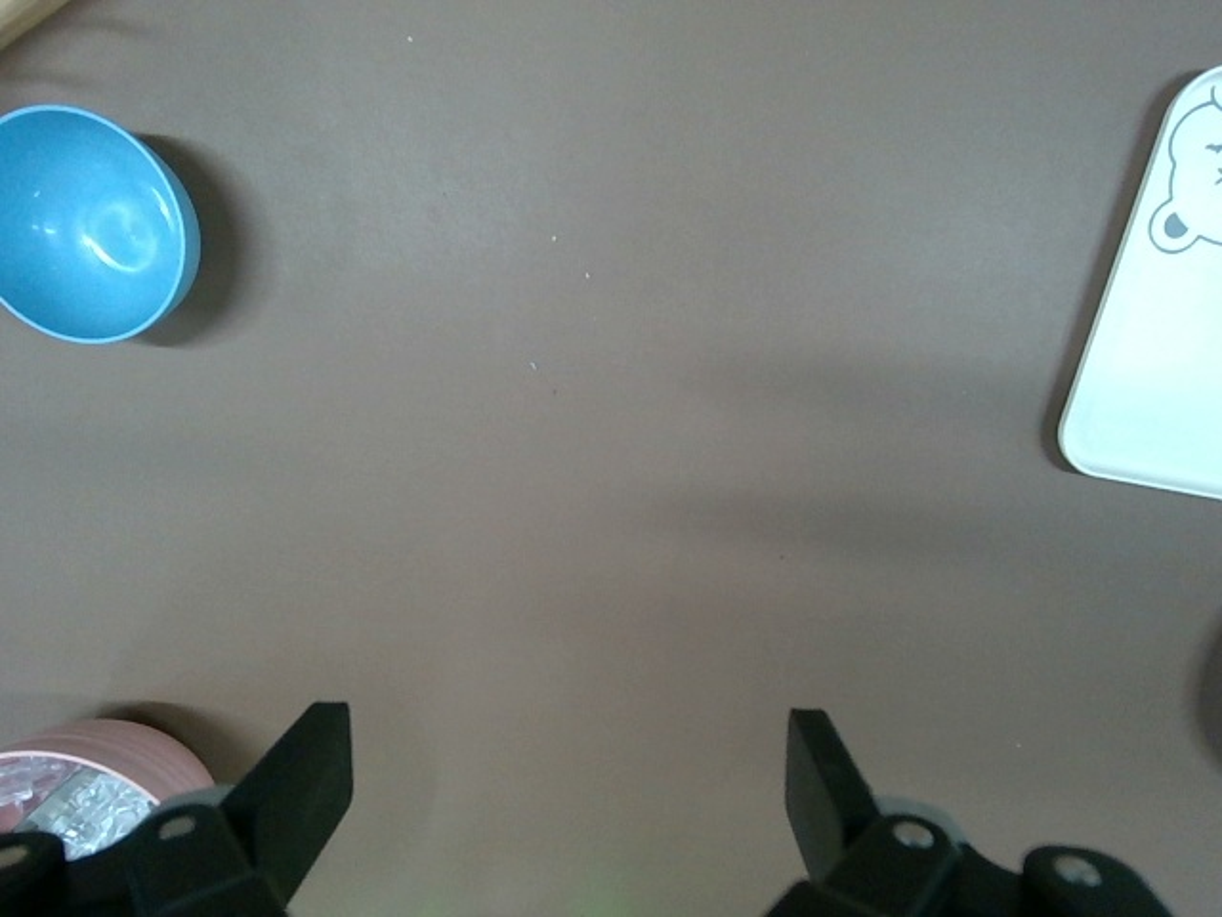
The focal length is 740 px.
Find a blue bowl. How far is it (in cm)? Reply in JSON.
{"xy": [86, 218], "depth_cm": 47.4}
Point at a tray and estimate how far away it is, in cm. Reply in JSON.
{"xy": [1146, 365], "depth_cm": 50.8}
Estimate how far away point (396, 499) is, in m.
0.538
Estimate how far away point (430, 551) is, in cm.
54.8
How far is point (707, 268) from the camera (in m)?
0.496
